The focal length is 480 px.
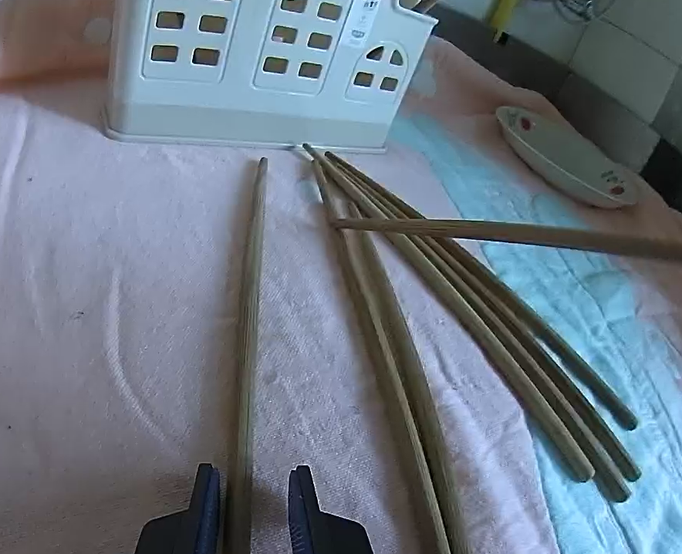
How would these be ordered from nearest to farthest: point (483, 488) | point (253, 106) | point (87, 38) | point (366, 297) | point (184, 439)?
point (184, 439) → point (483, 488) → point (366, 297) → point (253, 106) → point (87, 38)

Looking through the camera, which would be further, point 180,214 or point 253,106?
point 253,106

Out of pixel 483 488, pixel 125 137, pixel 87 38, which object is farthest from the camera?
pixel 87 38

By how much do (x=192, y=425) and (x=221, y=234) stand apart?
9.5 cm

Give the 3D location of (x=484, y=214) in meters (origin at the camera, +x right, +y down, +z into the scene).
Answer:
(0.100, -0.046, 0.319)

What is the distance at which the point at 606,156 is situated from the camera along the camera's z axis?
53.5 cm

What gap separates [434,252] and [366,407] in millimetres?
107

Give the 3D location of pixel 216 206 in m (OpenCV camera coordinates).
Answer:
(-0.056, -0.034, 0.214)

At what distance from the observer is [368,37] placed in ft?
0.853

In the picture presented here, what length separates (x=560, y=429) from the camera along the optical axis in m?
0.180

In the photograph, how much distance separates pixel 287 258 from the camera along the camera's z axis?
0.201 meters

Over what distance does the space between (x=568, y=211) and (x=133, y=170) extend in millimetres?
372

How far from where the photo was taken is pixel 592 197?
42.4 cm

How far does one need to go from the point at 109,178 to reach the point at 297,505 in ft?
0.578

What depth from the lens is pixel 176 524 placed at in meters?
0.084

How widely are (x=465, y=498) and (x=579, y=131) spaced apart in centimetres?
63.8

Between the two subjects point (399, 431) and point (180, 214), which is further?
point (180, 214)

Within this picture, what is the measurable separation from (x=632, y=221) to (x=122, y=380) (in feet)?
1.688

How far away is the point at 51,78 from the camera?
10.90 inches

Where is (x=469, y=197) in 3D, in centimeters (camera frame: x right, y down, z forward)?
(9.3, -5.9, 33.2)

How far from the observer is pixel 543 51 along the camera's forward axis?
58.0cm

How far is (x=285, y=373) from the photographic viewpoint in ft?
0.506

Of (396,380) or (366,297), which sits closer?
(396,380)
